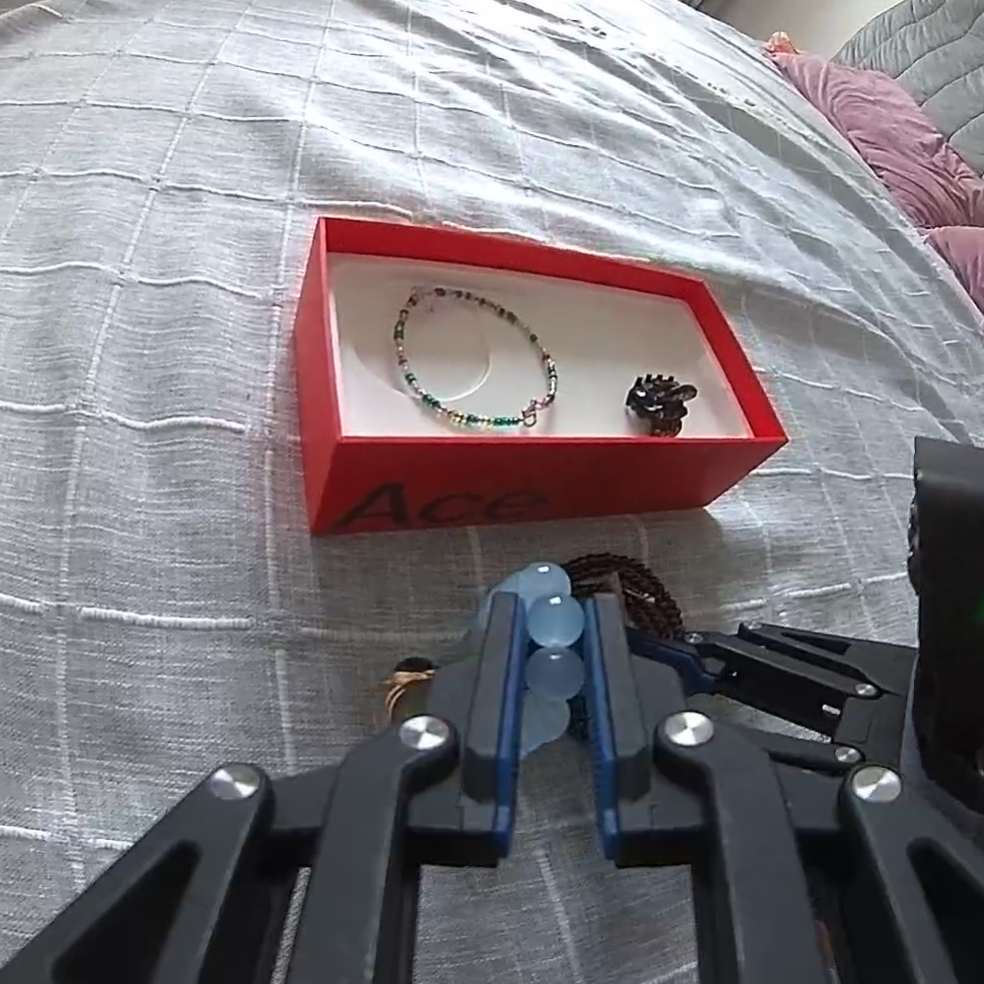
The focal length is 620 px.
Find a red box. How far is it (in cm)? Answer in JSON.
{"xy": [363, 481], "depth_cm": 16.9}
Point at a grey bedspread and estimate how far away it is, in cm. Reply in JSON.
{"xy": [57, 169], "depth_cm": 20.6}
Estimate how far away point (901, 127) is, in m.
1.063
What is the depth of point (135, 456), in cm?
17.1
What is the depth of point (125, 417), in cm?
17.5
